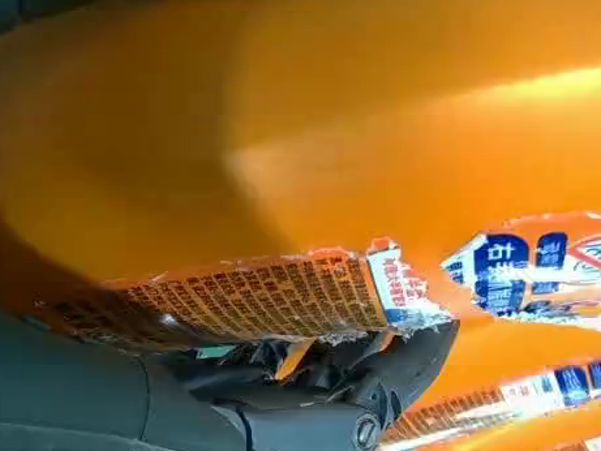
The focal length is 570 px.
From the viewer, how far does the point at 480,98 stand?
0.081 m

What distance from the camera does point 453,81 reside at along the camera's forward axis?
81 mm

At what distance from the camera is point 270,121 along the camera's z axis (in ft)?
0.280

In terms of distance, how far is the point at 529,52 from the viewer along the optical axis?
8.1 cm
